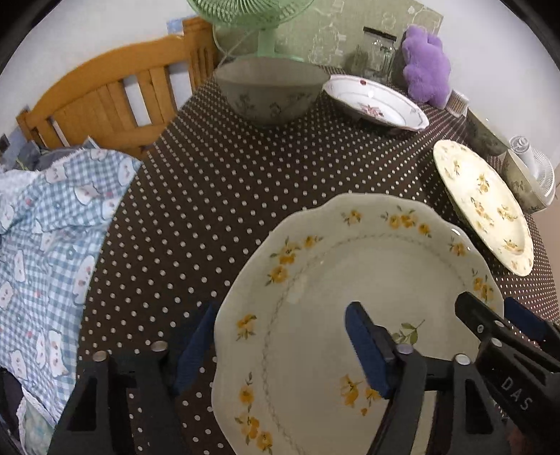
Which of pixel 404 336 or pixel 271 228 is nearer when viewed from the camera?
pixel 404 336

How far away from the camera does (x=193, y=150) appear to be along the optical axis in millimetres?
212

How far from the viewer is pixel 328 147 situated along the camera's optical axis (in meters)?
0.225

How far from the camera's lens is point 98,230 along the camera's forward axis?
350mm

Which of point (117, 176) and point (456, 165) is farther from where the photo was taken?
point (117, 176)

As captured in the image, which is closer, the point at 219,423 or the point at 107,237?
the point at 219,423

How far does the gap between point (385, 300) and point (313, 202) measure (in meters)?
0.097

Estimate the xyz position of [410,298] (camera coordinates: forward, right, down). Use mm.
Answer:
(129, 92, 48)

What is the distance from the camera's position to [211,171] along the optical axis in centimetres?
19.4

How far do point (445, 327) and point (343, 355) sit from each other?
0.086 m

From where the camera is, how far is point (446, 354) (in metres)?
0.106

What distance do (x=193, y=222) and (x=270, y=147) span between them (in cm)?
11.3

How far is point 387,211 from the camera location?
14.3 cm

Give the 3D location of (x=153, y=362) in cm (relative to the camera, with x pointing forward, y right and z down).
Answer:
(5.7, -4.4, 4.6)

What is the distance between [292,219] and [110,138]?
0.815 meters

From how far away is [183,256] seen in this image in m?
0.147

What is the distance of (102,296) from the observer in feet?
0.401

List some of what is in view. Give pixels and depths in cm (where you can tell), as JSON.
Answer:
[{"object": "red motif", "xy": [372, 110]}, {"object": "table", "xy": [242, 181], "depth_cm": 19.1}, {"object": "scalloped plate", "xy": [350, 281], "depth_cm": 13.1}, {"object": "grey bowl", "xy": [271, 91], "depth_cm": 16.9}]
